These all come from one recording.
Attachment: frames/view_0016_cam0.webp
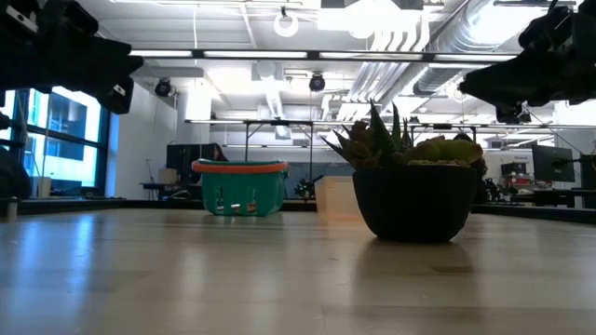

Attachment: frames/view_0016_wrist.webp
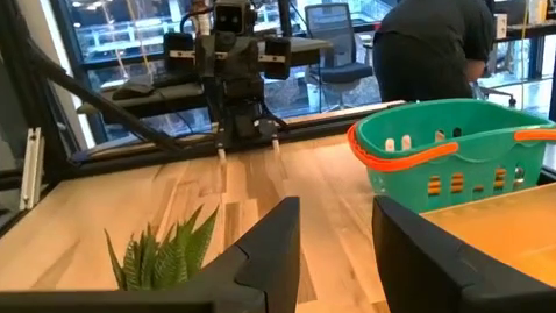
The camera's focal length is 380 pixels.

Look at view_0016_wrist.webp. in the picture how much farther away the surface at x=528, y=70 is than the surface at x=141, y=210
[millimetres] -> 3004mm.
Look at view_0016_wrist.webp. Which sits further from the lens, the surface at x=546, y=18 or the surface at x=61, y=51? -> The surface at x=61, y=51.
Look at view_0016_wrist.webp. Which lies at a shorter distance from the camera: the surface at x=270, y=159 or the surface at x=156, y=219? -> The surface at x=156, y=219.
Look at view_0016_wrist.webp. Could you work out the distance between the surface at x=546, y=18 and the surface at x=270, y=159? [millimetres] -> 2789mm.
